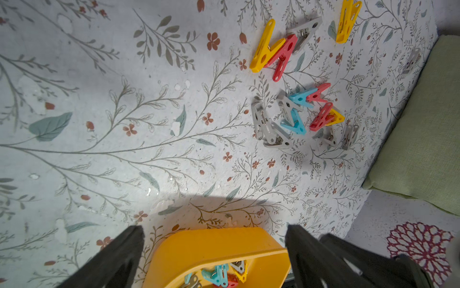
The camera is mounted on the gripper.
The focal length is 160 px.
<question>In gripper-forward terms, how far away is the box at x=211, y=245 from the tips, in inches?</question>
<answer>2.8in</answer>
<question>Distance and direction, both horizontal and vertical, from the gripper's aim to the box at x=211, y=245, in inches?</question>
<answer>Left by 0.4in, down by 4.9in</answer>
